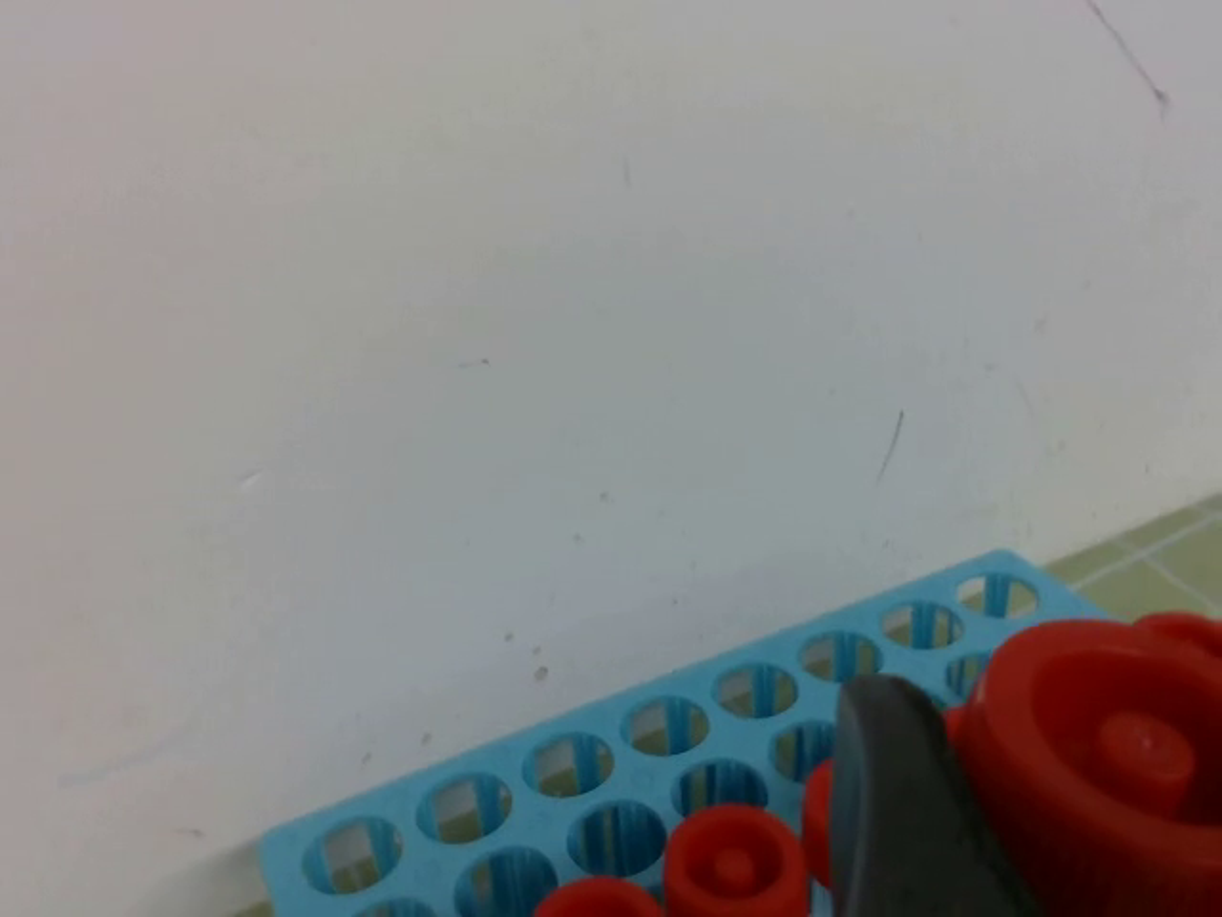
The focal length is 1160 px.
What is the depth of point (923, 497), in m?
0.45
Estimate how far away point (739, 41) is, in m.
0.34
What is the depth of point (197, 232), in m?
0.30
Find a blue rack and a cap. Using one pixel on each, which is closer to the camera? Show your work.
Blue rack: at (443, 839), depth: about 35.1 cm
Cap: at (732, 864), depth: about 24.2 cm
Compare the depths: 24.2 < 35.1
Answer: cap
